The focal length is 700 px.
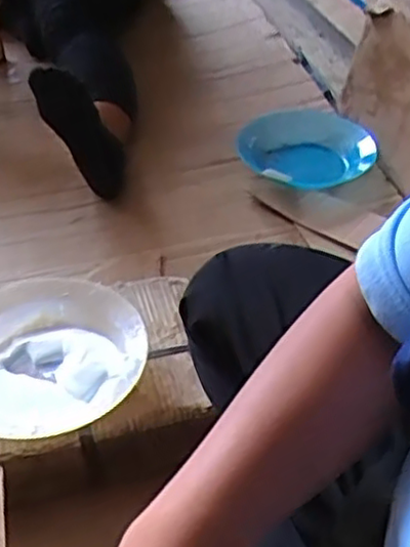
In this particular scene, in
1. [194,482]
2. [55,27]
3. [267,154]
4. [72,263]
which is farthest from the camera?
[55,27]

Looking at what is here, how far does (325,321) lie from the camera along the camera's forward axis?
0.413 m

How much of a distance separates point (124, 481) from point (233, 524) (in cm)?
35.6

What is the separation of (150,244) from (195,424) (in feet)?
1.188

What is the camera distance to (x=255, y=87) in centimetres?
129.1

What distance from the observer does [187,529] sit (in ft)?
1.152

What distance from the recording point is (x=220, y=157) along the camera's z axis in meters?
1.152

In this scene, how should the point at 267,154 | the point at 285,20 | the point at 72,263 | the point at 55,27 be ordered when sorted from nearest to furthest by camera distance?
the point at 72,263 → the point at 267,154 → the point at 55,27 → the point at 285,20

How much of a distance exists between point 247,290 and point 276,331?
0.151 feet

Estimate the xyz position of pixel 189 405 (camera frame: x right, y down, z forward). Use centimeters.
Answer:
(-1.6, 13.6, 72.2)

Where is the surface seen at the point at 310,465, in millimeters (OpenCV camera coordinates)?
(58, 106, 383)

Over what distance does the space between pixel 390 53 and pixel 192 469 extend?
34.53 inches

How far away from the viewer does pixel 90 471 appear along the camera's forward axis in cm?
68.7

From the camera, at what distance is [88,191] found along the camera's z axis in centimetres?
108.2

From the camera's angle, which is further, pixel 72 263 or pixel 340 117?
pixel 340 117

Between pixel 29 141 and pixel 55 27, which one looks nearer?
pixel 29 141

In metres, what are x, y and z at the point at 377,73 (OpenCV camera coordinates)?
(0.270, -0.312, 1.107)

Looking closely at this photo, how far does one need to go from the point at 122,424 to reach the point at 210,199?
0.484 metres

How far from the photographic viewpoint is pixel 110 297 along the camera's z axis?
795mm

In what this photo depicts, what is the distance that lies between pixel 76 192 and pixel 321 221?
0.375 m

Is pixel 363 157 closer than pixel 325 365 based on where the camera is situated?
No

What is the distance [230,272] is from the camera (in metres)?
0.642

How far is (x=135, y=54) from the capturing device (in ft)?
4.311
